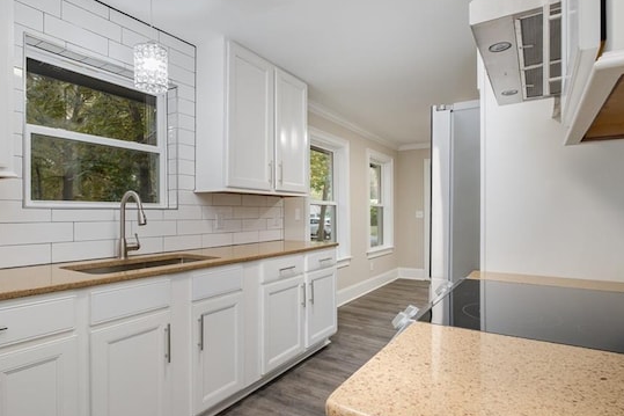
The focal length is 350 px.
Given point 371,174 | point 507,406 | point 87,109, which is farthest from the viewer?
point 371,174

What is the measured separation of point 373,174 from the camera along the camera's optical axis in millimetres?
5679

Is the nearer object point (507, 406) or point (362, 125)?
point (507, 406)

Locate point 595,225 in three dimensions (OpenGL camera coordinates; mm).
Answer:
(1146, -70, -1424)

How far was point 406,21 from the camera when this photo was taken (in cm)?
218

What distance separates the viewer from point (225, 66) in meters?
2.39

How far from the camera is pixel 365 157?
16.5 feet

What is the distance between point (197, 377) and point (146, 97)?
177cm

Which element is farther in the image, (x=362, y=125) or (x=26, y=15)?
(x=362, y=125)

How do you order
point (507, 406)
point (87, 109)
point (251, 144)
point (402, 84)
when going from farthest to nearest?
1. point (402, 84)
2. point (251, 144)
3. point (87, 109)
4. point (507, 406)

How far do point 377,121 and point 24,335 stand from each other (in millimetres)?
4098

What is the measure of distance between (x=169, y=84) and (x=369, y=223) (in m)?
3.49

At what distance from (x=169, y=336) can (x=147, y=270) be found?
0.35 m

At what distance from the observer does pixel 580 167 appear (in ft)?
4.79

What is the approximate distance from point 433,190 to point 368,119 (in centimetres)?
261

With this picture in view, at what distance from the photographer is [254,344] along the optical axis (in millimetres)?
2208

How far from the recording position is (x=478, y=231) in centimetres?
195

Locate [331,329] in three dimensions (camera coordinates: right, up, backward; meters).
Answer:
(0.17, -1.03, -3.00)

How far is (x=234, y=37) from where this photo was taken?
2.39 metres

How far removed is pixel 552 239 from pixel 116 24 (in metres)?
2.55

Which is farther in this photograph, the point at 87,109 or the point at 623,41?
the point at 87,109

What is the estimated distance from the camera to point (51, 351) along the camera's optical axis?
1.30m

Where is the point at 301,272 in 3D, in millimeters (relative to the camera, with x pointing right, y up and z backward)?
(-76, -486, -2649)
